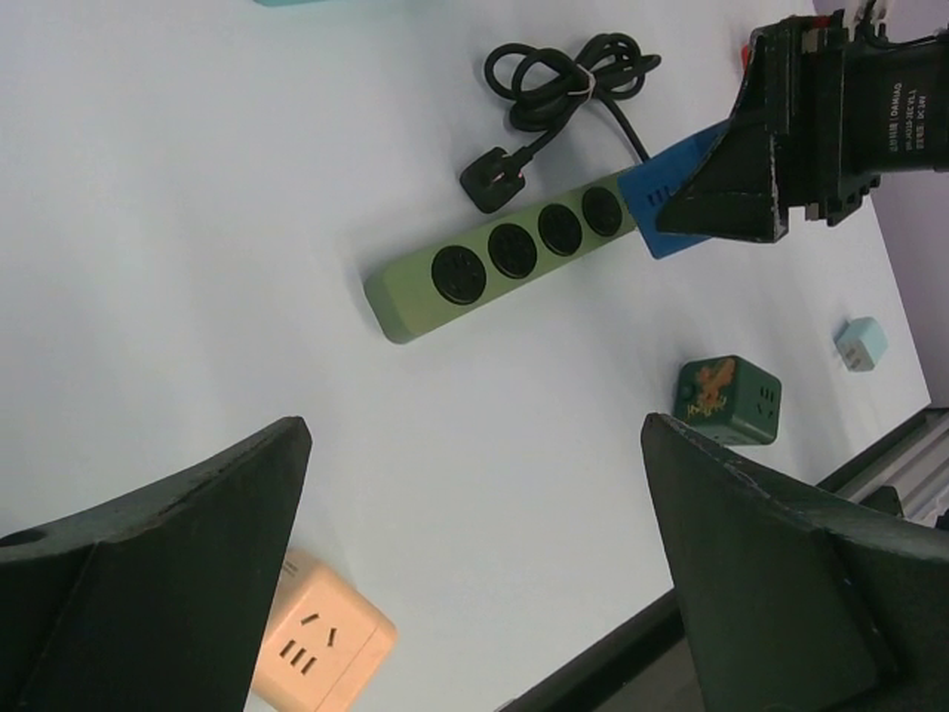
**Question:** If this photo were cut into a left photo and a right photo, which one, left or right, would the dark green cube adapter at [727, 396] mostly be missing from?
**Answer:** Left

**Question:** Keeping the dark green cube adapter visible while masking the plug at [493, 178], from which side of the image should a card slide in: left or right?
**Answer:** Left

